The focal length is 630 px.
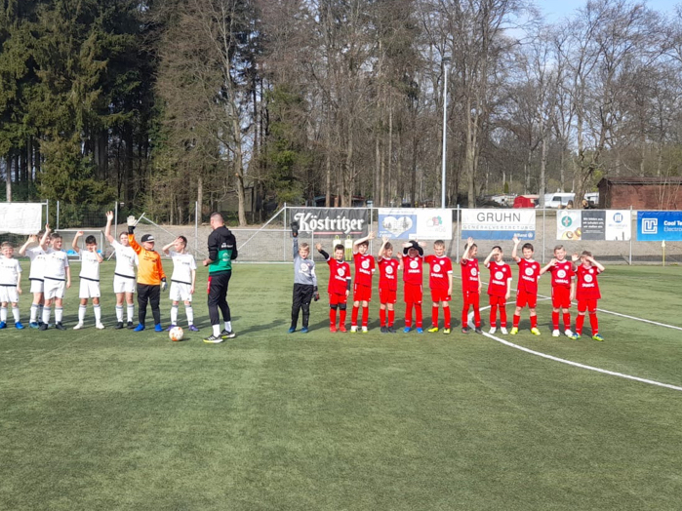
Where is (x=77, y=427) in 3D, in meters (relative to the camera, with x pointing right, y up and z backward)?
(-2.53, -1.65, -5.95)

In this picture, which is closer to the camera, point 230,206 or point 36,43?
point 36,43

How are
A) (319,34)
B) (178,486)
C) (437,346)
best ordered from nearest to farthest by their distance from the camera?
(178,486)
(437,346)
(319,34)

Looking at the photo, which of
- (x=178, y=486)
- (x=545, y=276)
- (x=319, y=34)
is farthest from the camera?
(x=319, y=34)

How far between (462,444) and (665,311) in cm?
1160

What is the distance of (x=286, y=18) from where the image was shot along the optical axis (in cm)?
4120

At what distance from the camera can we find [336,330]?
39.7 feet

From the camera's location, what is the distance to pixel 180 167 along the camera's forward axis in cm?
4411

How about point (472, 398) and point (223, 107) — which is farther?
point (223, 107)

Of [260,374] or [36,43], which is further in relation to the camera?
[36,43]

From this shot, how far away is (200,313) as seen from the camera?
46.7 feet

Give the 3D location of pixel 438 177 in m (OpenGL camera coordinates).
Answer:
(9.26, 7.40, -61.21)

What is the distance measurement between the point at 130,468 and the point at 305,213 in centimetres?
2539

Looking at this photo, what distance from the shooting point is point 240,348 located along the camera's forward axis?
10.1m

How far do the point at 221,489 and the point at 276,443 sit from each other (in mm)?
1069

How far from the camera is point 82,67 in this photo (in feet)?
144

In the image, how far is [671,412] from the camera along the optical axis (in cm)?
693

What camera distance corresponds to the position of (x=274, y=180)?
43784mm

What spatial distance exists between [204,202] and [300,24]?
47.2 feet

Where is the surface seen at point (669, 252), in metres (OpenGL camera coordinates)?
(18.32, 0.18, -36.45)

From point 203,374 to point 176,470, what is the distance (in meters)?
3.31

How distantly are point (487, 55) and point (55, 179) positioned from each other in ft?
97.3

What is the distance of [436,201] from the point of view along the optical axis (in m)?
64.6
